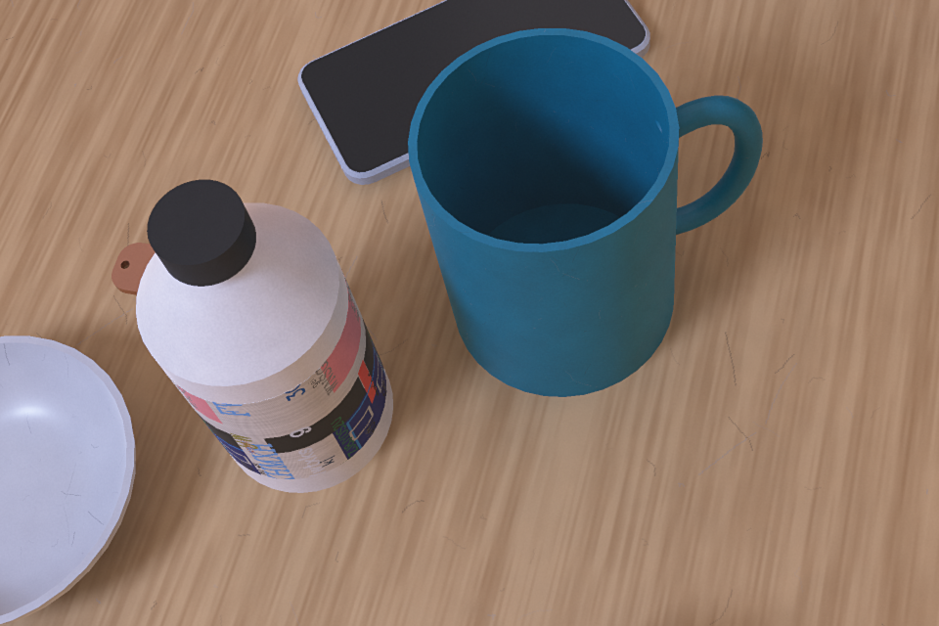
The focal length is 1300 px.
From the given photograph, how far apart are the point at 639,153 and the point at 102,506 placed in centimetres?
24.3

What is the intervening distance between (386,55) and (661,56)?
122 millimetres

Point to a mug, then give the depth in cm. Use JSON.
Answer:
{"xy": [562, 176], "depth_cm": 51.9}

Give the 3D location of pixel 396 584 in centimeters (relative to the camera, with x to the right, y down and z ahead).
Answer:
(-2.7, 10.0, 47.5)

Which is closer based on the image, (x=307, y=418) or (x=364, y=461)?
(x=307, y=418)

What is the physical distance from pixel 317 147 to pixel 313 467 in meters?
0.161

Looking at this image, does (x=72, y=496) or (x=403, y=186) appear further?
(x=403, y=186)

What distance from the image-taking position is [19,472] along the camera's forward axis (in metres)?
0.511

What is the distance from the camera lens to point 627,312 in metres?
0.455

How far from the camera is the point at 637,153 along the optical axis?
0.478m

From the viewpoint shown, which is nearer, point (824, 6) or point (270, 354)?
point (270, 354)

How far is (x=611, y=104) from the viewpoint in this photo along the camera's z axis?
0.465m

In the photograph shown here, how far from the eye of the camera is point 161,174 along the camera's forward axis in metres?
0.575

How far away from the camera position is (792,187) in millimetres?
532

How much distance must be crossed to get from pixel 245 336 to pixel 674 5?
28.3 cm

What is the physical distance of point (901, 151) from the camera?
1.749ft

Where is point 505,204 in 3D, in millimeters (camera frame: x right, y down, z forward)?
(15, -44, 527)

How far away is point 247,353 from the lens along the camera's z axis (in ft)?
1.327
